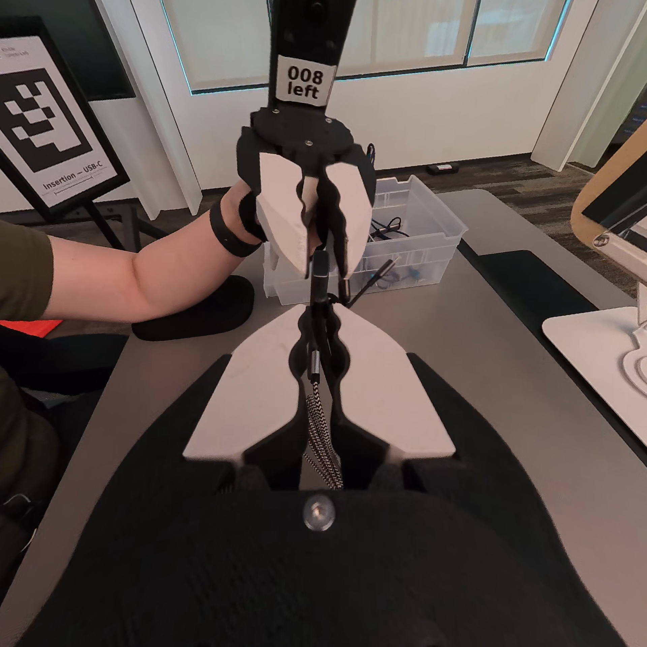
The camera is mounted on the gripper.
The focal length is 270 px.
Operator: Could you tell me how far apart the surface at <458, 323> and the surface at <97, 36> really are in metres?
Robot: 1.428
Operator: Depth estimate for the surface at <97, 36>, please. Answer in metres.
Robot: 0.896
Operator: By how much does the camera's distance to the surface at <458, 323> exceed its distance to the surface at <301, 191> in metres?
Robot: 0.220
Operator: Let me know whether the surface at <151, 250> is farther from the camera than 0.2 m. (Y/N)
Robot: Y
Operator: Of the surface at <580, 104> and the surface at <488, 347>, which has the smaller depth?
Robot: surface at <488, 347>
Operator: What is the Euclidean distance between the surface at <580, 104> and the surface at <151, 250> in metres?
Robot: 3.538
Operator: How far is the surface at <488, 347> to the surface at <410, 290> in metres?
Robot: 0.144
